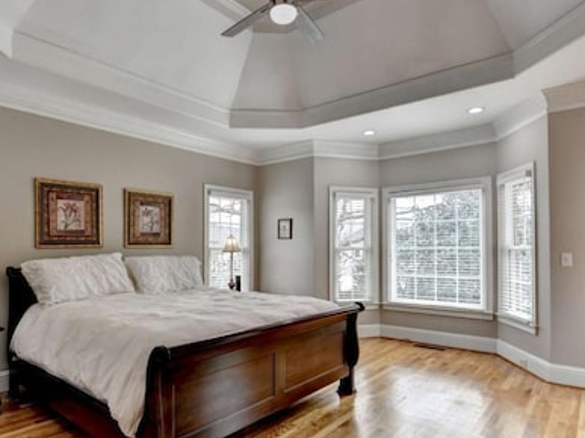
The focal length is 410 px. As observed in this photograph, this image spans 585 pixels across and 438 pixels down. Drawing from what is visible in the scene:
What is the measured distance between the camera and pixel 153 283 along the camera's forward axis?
4166 millimetres

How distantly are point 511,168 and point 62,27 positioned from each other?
4.59 meters

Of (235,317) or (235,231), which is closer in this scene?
(235,317)

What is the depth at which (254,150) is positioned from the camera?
19.9 feet

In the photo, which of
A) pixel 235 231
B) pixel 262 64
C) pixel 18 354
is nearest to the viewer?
pixel 18 354

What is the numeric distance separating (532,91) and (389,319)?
3.21 m

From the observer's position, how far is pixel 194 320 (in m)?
2.54

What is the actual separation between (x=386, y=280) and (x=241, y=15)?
3.73 m

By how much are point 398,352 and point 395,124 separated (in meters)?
2.71

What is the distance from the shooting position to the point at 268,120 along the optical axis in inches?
201

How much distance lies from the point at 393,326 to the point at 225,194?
297 cm

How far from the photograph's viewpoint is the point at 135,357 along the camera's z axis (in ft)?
7.04

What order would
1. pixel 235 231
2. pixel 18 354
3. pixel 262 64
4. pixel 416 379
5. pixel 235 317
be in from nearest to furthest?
pixel 235 317
pixel 18 354
pixel 416 379
pixel 262 64
pixel 235 231

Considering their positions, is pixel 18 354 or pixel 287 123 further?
pixel 287 123

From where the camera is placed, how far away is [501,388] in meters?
3.70

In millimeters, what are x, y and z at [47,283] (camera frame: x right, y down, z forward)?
(-2058, 543, 3334)

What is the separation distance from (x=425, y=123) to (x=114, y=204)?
144 inches

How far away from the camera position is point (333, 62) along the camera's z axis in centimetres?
448

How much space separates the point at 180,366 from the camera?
2.16m

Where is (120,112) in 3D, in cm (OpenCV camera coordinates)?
(-185, -112, 441)

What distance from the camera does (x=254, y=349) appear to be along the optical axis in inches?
104

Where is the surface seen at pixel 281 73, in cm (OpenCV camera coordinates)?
(-14, -162, 476)

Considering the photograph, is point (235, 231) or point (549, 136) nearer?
point (549, 136)
